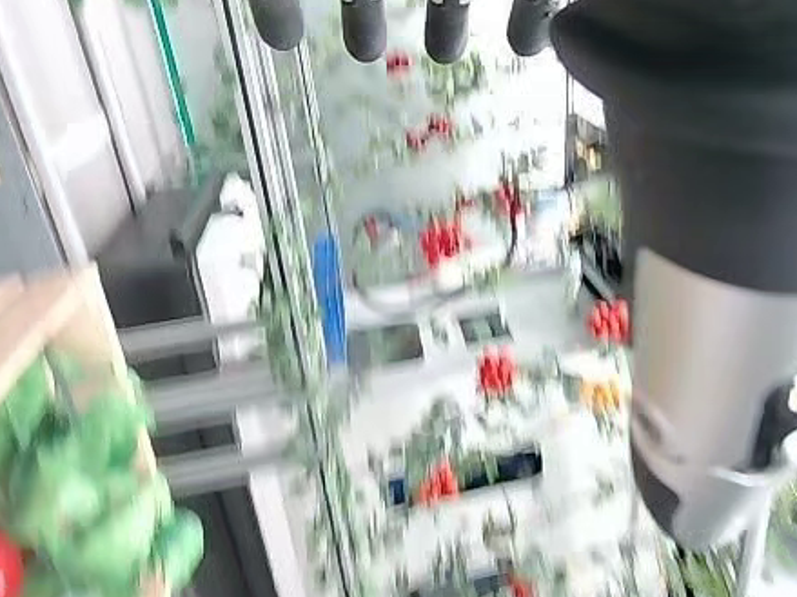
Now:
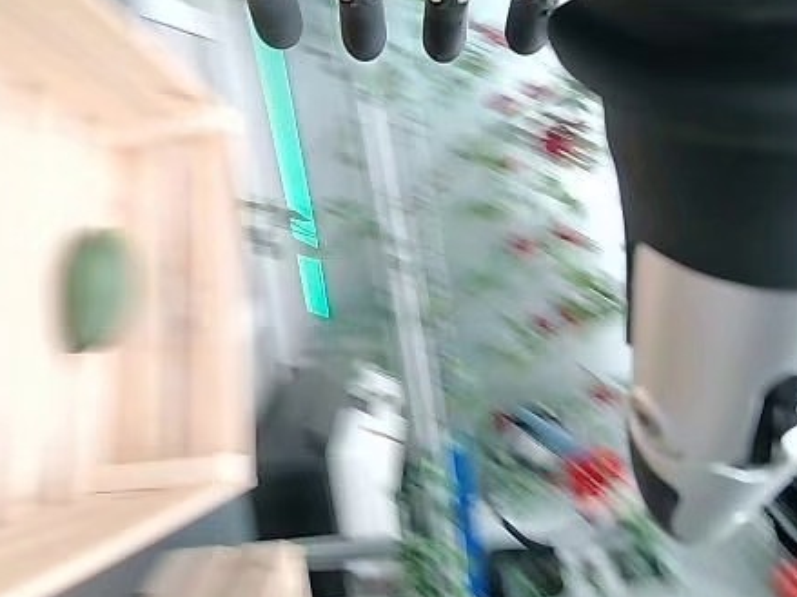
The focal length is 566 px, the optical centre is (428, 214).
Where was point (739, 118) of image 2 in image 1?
on the gripper
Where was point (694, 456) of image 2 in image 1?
on the gripper
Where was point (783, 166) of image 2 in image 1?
on the gripper
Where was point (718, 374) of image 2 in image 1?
on the gripper
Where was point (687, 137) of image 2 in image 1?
on the gripper
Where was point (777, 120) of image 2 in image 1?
on the gripper
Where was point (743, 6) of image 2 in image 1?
on the gripper
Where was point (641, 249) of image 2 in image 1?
on the gripper
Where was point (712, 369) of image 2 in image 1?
on the gripper
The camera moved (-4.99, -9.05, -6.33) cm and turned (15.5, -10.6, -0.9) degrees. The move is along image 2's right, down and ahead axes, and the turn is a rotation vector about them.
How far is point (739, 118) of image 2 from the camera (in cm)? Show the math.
Match in image 1: it moves with the camera, so can't triangulate
Depth ≈ 6.6 cm
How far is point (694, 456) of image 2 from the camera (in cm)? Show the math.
Match in image 1: it moves with the camera, so can't triangulate
Depth ≈ 11.2 cm
